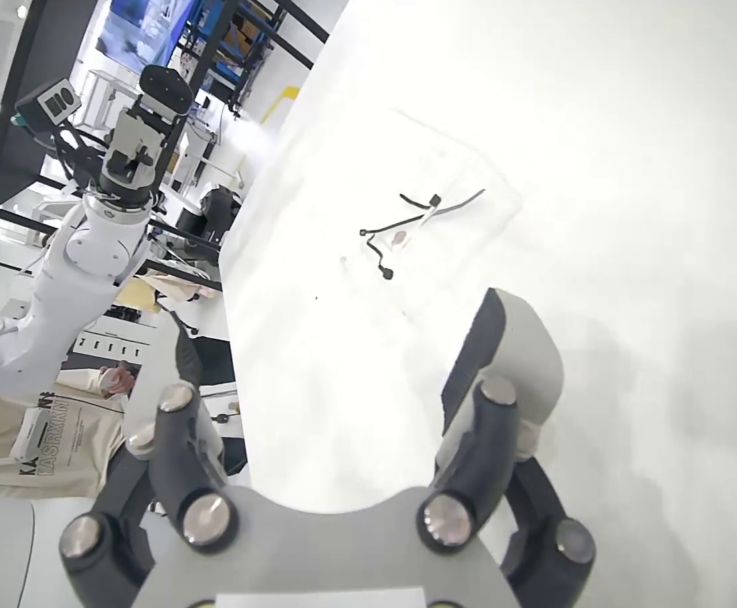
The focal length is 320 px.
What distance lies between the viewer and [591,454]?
0.405 ft

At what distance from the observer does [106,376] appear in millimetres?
981

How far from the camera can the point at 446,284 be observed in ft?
0.63

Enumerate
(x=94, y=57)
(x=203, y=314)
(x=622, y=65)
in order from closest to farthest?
(x=622, y=65) < (x=203, y=314) < (x=94, y=57)

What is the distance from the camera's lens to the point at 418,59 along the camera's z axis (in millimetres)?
279

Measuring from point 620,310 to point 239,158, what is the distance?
3831mm

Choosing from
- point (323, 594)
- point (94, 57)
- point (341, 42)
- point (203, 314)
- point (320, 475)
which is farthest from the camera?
point (94, 57)

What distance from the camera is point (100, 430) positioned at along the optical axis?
0.94 metres

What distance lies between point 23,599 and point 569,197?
555 millimetres

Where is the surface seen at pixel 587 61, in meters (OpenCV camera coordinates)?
(0.115, -0.126, 0.164)

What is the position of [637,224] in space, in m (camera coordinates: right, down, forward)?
(0.107, -0.031, 0.132)

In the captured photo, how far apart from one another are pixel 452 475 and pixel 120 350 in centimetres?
362.6

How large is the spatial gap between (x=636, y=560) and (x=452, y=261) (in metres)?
0.14

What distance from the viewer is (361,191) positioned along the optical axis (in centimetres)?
28.2

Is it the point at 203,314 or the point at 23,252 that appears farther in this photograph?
the point at 23,252

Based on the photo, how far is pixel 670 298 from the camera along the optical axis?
0.12 m

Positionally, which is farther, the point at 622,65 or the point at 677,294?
the point at 622,65

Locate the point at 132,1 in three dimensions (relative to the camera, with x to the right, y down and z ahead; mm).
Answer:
(-2568, -3327, 2928)

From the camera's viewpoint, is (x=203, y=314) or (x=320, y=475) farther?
(x=203, y=314)

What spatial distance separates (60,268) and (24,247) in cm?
497.9

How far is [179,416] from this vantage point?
74 millimetres

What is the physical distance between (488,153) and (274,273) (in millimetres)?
264

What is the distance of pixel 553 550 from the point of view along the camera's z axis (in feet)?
0.23
